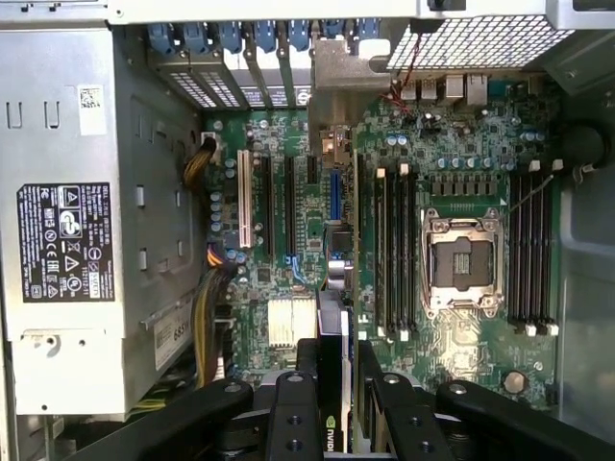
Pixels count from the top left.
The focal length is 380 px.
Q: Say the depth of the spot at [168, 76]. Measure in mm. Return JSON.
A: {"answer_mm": 251}
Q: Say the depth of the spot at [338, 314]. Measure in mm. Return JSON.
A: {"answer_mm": 152}
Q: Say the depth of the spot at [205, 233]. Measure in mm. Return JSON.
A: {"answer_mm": 345}
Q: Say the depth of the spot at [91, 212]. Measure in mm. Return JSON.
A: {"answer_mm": 202}
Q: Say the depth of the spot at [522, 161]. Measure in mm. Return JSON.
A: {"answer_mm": 342}
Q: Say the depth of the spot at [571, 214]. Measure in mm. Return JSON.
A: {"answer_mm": 337}
